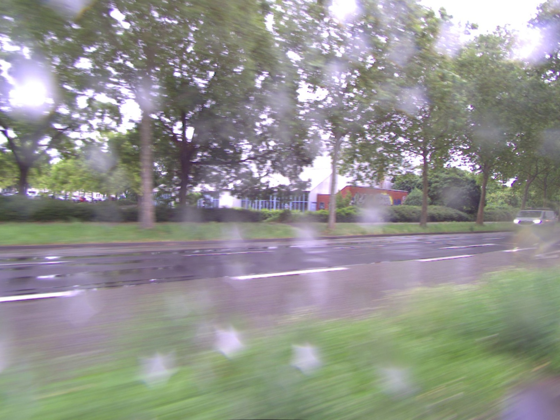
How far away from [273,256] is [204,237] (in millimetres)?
5796

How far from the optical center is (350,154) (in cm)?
2732

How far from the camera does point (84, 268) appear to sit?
7.29 m

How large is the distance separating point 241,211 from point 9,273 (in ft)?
66.0

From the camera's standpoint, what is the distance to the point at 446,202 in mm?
50000

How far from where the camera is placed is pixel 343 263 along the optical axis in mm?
8853

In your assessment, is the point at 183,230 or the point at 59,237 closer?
the point at 59,237

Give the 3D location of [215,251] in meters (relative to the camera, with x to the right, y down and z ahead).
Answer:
(-6.02, 3.72, 31.86)

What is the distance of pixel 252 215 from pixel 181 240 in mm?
13054

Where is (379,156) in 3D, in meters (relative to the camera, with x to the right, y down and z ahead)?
(7.47, -3.87, 26.33)

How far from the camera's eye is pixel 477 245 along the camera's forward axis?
14868 mm

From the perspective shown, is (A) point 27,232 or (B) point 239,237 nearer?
(A) point 27,232

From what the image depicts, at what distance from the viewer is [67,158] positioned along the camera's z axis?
123 feet

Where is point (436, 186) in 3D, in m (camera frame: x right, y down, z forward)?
(22.22, -3.16, 49.69)

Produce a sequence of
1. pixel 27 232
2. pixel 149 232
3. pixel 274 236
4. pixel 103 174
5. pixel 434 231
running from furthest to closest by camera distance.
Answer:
pixel 103 174 > pixel 434 231 > pixel 274 236 > pixel 149 232 > pixel 27 232

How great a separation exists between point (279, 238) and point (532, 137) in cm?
2720

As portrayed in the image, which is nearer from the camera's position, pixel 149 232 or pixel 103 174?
pixel 149 232

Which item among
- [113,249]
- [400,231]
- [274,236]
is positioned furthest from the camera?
[400,231]

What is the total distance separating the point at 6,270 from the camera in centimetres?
702

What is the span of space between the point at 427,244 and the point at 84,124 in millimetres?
25131

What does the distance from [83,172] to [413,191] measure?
40.8m

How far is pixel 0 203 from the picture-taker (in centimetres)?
1870

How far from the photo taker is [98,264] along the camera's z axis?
7.90m
